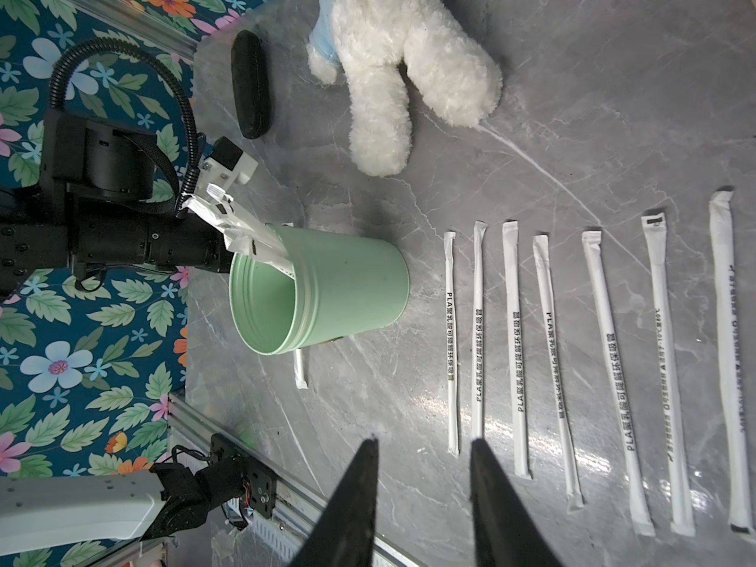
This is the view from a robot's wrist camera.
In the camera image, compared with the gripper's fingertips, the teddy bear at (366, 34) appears higher.
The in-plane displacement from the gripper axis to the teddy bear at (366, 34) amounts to 5 centimetres left and 14 centimetres up.
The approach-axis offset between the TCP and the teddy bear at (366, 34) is 30 centimetres.
